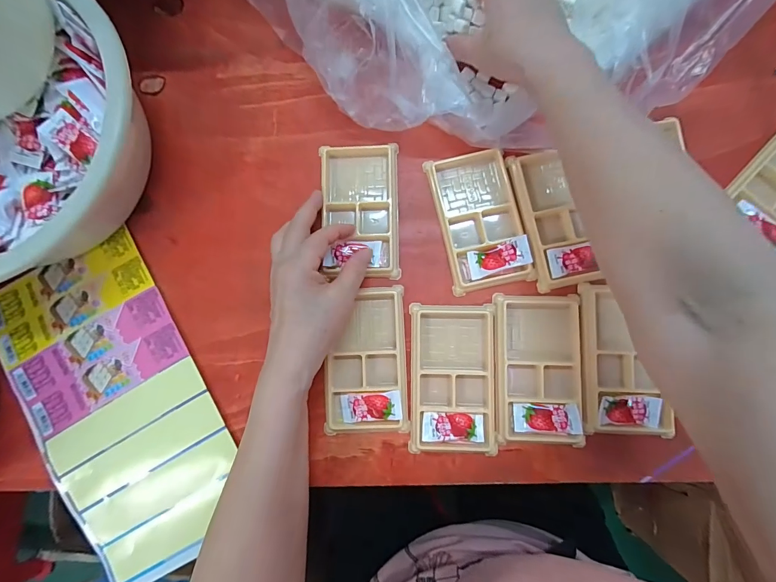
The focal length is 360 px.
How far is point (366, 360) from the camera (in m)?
0.339
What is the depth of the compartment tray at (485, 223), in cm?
35.3
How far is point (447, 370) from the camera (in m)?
0.332
